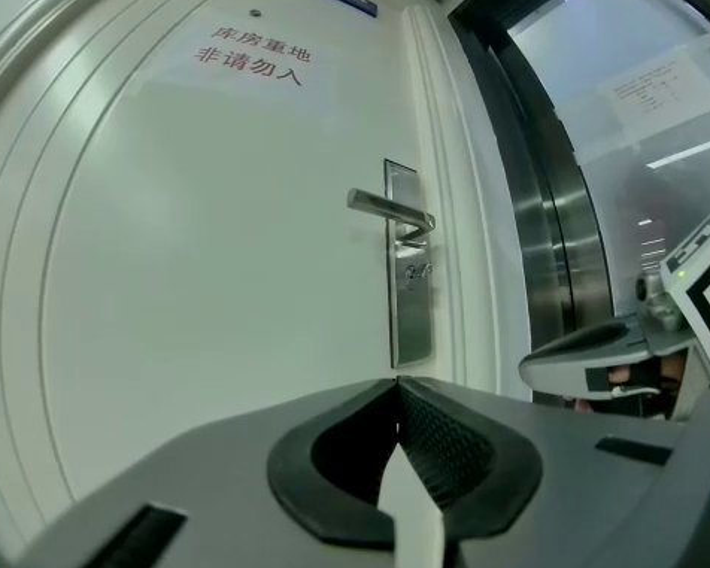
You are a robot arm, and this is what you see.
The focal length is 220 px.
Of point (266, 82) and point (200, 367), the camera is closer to point (200, 367).
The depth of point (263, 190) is 26 cm.
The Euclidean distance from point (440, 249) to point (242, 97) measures 38 cm.
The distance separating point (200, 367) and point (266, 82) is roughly 39 cm.
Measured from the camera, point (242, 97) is 25 cm away.
